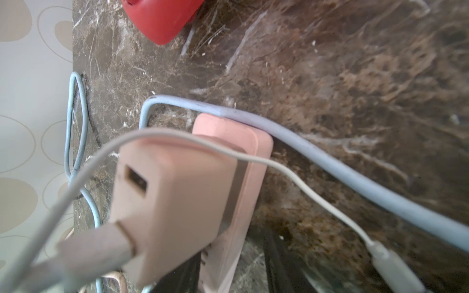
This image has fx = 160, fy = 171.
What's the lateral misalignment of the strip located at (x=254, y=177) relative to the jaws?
0.011 metres right
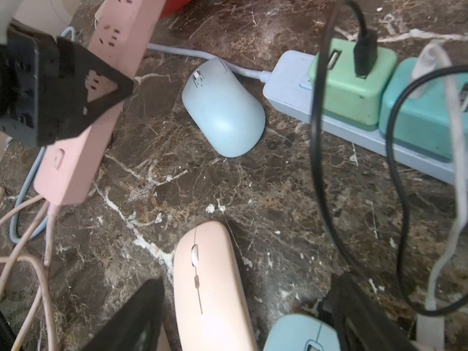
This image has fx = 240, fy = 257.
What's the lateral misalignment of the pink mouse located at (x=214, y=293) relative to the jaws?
0.025 metres left
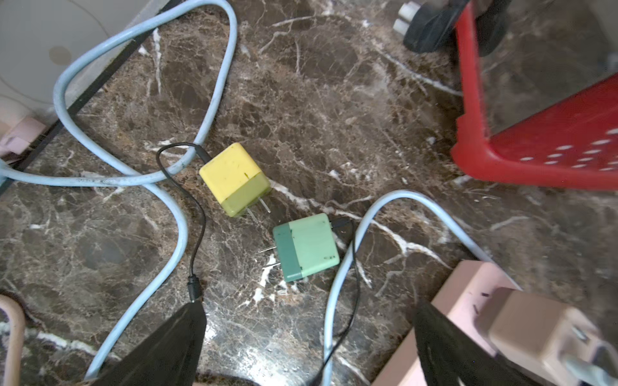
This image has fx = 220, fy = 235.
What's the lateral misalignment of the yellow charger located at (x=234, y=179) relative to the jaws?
0.058 metres left
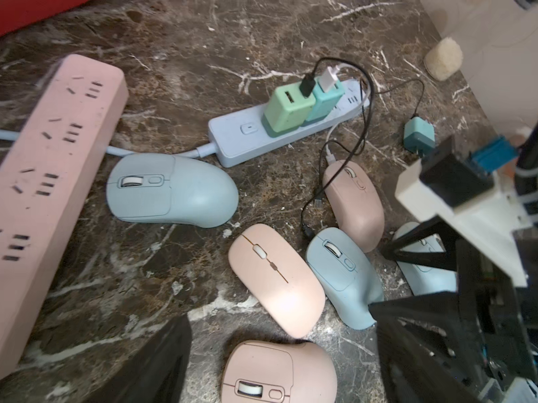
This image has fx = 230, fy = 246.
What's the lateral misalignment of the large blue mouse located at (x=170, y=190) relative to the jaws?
0.091 metres left
